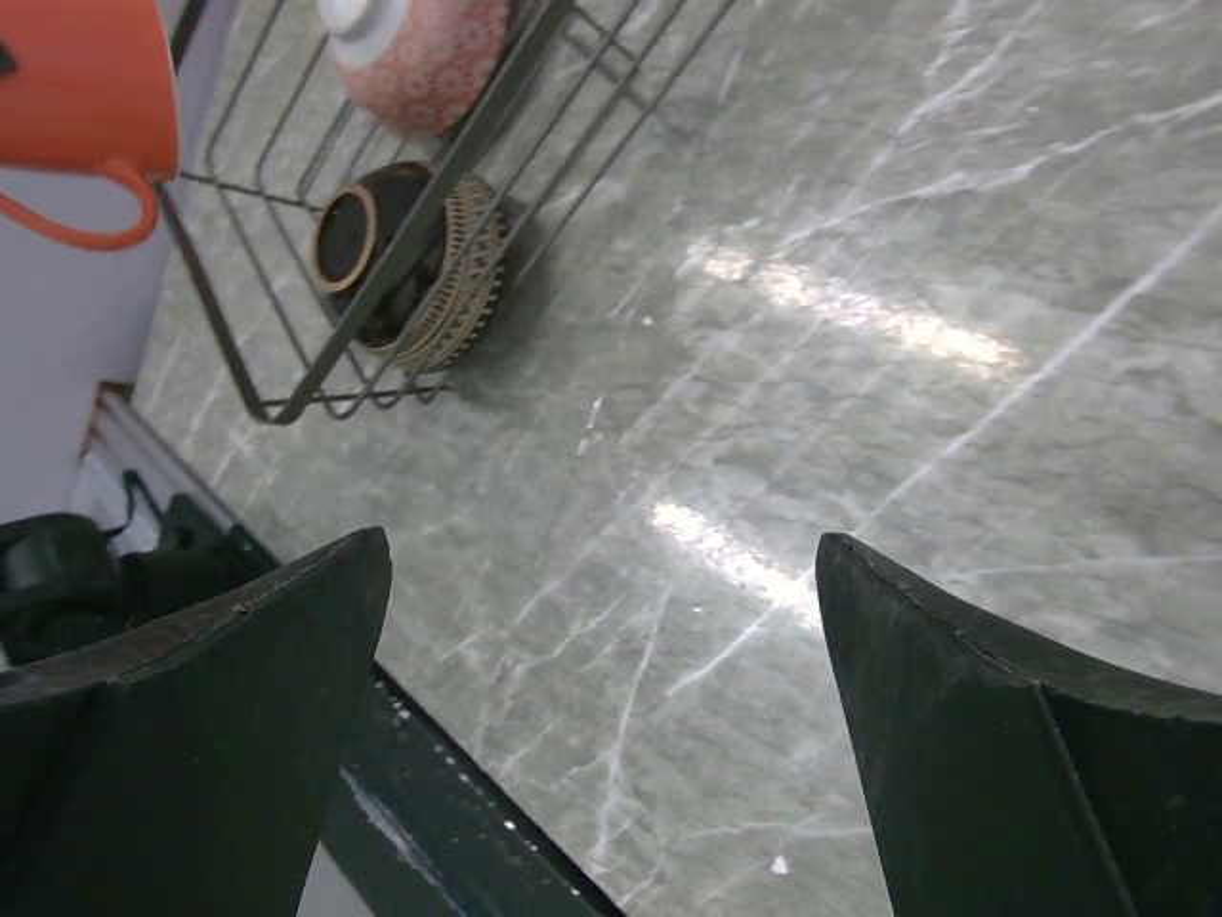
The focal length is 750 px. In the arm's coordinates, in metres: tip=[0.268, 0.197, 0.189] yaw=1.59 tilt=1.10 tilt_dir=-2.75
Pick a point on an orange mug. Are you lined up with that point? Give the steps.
Orange mug: at (86, 67)
Where the gripper would land if lowered vertically: (882, 541)
Offset right in the picture ≈ -0.240 m
Offset up in the picture ≈ 0.185 m
Picture right, in the arm's axes = (cos(yaw), sin(yaw)) = (cos(1.59), sin(1.59)) = (-0.019, 1.000)
Picture up, in the arm's axes = (-sin(yaw), cos(yaw)) = (-1.000, -0.019)
Move = offset right · picture right + offset up · picture up = -0.240 · (-0.019, 1.000) + 0.185 · (-1.000, -0.019) = (-0.180, -0.244) m
Target = tip + move = (0.268, 0.197) + (-0.180, -0.244) = (0.088, -0.047) m
Length of the move = √((-0.180)² + (-0.244)²) = 0.303 m
Lined up (within 0.02 m)? 0.303 ≥ 0.02, so no
